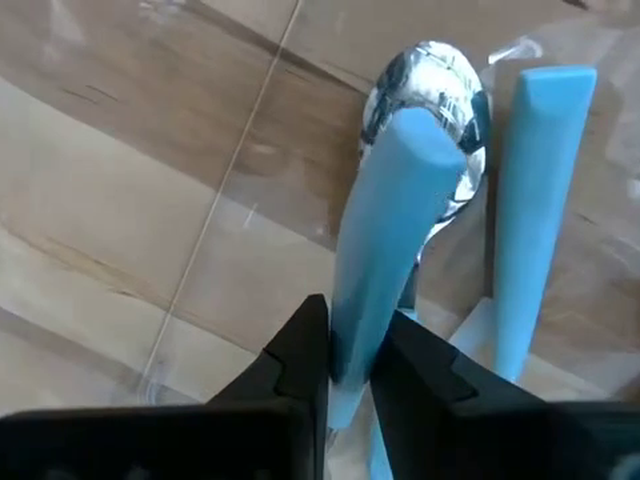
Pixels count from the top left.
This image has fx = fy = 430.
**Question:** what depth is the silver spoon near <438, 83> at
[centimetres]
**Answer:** 10 centimetres

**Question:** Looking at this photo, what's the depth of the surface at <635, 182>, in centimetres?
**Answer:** 11 centimetres

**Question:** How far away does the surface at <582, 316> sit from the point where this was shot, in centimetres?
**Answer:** 13 centimetres

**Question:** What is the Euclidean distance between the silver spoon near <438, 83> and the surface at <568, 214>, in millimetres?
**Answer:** 53 millimetres

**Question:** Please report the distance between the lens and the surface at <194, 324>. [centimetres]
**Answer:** 15 centimetres

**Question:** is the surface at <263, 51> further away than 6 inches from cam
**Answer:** no

